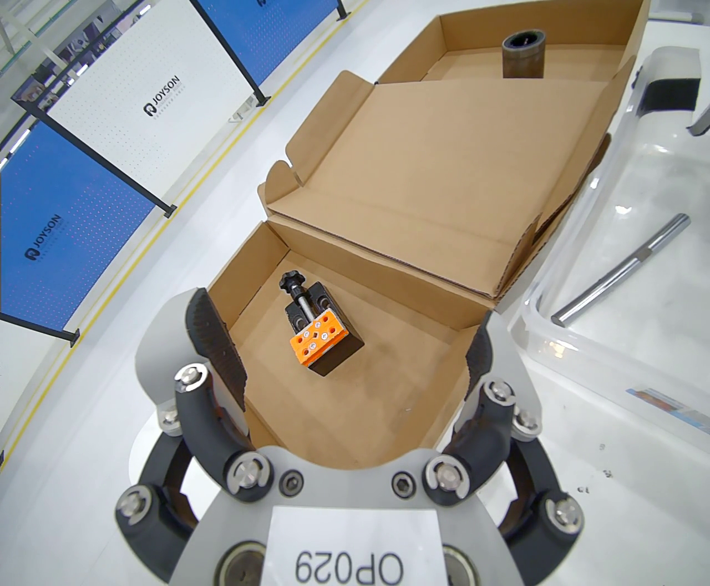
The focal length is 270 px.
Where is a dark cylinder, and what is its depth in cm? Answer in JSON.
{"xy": [523, 55], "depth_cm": 30.2}
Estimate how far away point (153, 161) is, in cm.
207.7
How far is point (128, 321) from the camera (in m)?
1.824
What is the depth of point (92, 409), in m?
1.566
